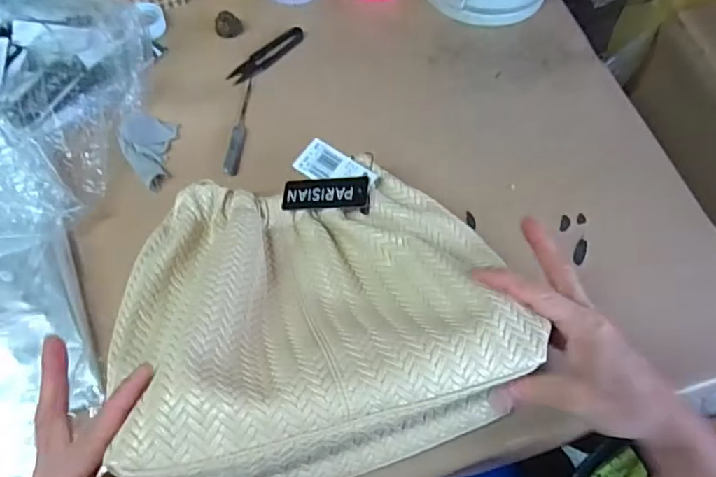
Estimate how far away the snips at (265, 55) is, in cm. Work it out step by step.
Edges: (232, 81), (302, 30)
Real span parallel to the image plane: about 9.3 cm
Span in pixels = sqrt((302 - 232)^2 + (81 - 30)^2) = 87 px
Focal length: about 530 px
Distance from the camera = focal length * real span / span in pixels = 530 * 9.3 / 87 = 56.7 cm
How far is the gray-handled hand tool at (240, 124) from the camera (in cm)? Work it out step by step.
Edges: (251, 80), (226, 175)
Real span parallel to the image plane: about 9.6 cm
Span in pixels = sqrt((251 - 226)^2 + (175 - 80)^2) = 98 px
Distance from the camera = focal length * real span / span in pixels = 530 * 9.6 / 98 = 51.9 cm
